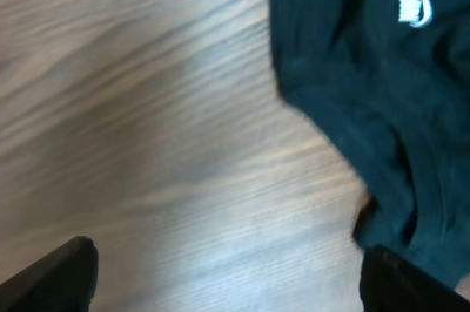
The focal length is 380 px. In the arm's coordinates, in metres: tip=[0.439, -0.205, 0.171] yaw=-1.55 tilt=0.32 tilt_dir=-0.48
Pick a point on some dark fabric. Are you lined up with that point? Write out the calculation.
Dark fabric: at (454, 103)
Going straight down, the gripper lands at: (191, 125)
Gap right in the image ≈ 0.184 m
Gap up in the image ≈ 0.017 m
Image right, in the arm's axes = (cos(yaw), sin(yaw)) = (cos(-1.55), sin(-1.55)) = (0.021, -1.000)
Image up, in the arm's axes = (-sin(yaw), cos(yaw)) = (1.000, 0.021)
Move = gap right × image right + gap up × image up = 0.184 × (0.021, -1.000) + 0.017 × (1.000, 0.021) = (0.021, -0.184) m
New position = tip + move = (0.439, -0.205) + (0.021, -0.184) = (0.460, -0.389) m
Distance to move = √(0.021² + (-0.184)²) = 0.185 m
Lined up (within 0.02 m)? 0.185 ≥ 0.02, so no
